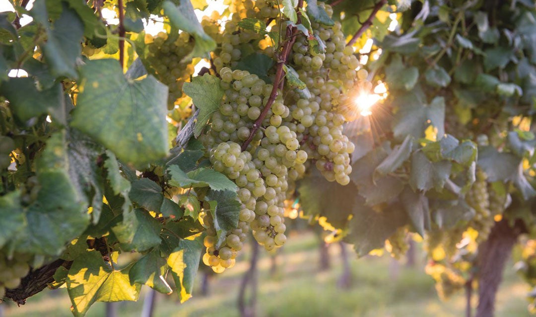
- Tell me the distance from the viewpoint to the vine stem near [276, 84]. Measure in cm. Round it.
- Approximately 72 centimetres.
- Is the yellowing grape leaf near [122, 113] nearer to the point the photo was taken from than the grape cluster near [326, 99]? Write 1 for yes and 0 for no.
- 1
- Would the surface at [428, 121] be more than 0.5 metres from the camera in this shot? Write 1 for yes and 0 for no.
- 1
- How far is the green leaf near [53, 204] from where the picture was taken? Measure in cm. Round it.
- Approximately 58 centimetres.
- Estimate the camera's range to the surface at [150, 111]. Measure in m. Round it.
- Approximately 0.60 metres.
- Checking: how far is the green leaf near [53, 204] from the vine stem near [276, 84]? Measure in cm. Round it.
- Approximately 26 centimetres.
